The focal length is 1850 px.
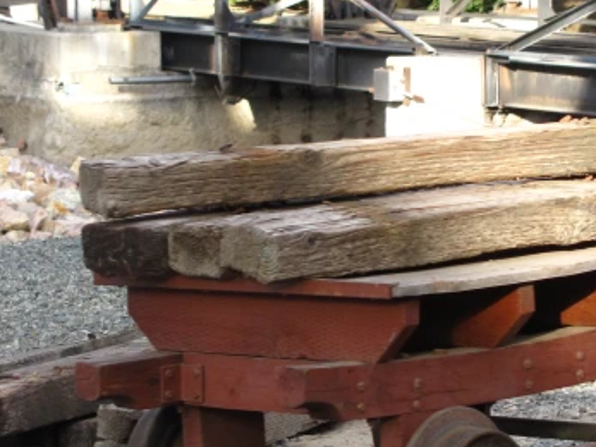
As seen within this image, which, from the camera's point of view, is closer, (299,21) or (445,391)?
(445,391)

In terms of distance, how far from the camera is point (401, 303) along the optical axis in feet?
13.7

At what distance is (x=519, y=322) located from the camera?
442 centimetres

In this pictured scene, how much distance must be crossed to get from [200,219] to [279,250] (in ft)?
1.27

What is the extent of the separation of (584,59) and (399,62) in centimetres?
170

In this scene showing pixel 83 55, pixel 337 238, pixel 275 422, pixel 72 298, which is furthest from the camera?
pixel 83 55

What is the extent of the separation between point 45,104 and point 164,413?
55.5 ft

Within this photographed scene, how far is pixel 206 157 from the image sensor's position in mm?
4495

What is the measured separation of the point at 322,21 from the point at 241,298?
46.1 feet

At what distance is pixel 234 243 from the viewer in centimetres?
420

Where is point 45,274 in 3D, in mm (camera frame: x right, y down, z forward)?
(-1483, 298, 10927)

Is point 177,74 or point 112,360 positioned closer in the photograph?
point 112,360

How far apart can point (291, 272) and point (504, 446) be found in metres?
0.73

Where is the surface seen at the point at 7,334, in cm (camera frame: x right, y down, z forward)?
(-144, 55, 926)

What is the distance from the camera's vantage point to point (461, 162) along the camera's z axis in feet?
16.0

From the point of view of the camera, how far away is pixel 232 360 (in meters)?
4.46

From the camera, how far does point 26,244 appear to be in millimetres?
12624

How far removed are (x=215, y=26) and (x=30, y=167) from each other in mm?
2662

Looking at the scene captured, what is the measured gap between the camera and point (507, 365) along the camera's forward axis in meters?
4.55

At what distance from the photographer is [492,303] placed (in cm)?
446

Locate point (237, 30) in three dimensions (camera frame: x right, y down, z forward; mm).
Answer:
(-659, -2124, 20377)

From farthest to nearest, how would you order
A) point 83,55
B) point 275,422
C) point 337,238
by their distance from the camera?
point 83,55, point 275,422, point 337,238

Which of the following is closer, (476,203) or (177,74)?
(476,203)
